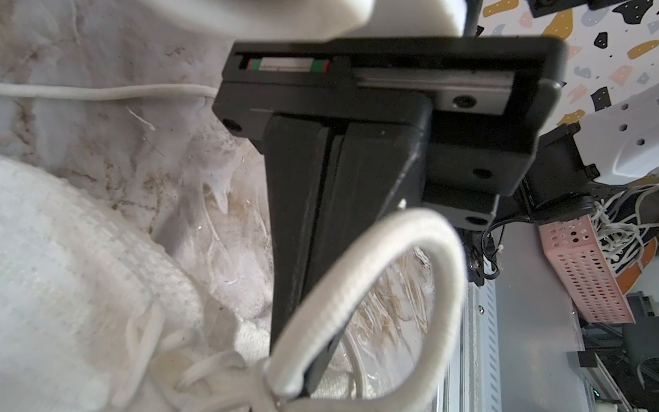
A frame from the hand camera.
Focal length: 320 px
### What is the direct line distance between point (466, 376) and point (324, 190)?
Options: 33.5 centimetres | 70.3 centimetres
33.5 centimetres

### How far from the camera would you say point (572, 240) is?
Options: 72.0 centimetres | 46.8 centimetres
72.0 centimetres

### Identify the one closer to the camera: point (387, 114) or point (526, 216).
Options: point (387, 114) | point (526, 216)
point (387, 114)

